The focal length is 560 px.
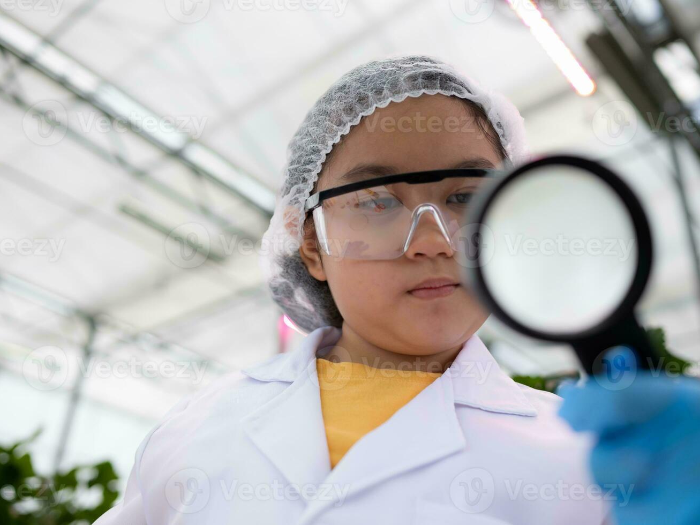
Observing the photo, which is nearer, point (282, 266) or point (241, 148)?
point (282, 266)

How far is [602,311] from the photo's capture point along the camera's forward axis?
54cm

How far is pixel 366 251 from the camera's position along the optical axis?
1.08m

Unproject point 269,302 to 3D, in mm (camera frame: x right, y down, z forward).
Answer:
(-1372, 683, 9601)

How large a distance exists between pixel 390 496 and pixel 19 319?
12565 mm

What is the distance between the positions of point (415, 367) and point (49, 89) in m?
6.23

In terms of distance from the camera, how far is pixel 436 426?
3.03 ft

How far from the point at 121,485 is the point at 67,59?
417cm

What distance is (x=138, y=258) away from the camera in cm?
888

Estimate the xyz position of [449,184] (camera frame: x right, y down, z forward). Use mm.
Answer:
(183, -145, 1025)

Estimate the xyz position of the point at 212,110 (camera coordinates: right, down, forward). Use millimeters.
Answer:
(-1425, -1575, 5835)

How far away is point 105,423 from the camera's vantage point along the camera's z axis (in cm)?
1528

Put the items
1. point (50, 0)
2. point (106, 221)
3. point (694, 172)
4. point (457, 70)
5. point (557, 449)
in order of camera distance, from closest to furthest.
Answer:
point (557, 449) < point (457, 70) < point (50, 0) < point (694, 172) < point (106, 221)

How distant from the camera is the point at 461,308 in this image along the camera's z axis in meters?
1.01

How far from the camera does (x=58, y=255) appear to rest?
29.3 feet

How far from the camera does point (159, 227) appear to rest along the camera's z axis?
7957 mm

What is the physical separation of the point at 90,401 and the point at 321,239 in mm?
15930

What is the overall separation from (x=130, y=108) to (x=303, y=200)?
17.4 ft

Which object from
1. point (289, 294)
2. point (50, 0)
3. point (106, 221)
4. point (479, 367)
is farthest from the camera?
point (106, 221)

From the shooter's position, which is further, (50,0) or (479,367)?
(50,0)

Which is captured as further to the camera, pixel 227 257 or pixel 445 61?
pixel 227 257

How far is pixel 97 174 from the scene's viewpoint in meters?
7.15

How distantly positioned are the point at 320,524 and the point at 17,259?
33.9 feet
